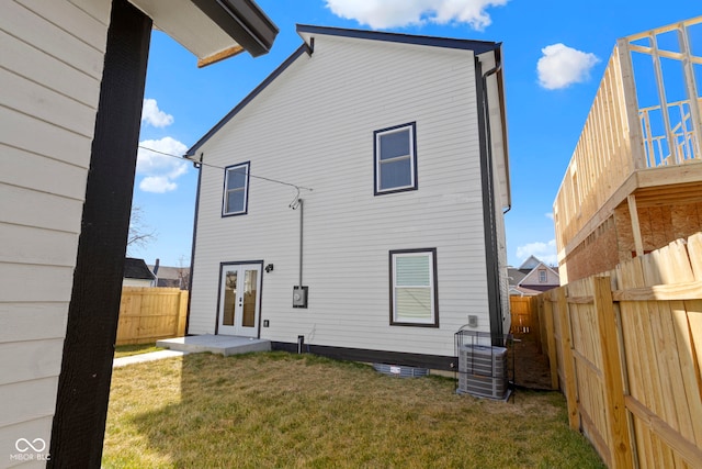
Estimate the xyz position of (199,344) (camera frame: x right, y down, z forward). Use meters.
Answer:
(-3.55, 2.56, 8.09)

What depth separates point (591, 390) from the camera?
3312 mm

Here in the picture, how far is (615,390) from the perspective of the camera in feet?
8.18

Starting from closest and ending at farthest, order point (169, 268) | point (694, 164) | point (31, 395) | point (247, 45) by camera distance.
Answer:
point (31, 395), point (247, 45), point (694, 164), point (169, 268)

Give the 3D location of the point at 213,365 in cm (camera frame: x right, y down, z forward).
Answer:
(-271, 257, 682)

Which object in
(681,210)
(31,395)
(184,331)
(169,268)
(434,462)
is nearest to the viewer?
(31,395)

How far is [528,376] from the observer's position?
22.5 feet

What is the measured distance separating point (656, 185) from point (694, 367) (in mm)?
5178

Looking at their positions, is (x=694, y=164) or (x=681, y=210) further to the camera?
(x=681, y=210)

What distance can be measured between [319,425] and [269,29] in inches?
156

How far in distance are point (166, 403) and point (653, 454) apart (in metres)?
5.15

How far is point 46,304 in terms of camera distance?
4.95ft

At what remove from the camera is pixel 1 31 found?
1458mm

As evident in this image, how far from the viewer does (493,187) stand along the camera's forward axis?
825 centimetres

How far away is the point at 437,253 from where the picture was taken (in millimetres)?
6961

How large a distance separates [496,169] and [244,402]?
9874mm

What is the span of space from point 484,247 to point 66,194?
6306mm

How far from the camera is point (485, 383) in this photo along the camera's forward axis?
5.36m

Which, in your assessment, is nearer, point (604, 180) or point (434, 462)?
point (434, 462)

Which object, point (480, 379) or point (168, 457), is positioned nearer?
point (168, 457)

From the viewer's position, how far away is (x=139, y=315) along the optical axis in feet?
32.7

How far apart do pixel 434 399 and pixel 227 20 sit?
208 inches

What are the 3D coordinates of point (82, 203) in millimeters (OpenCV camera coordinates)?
(-1288, -147, 1665)
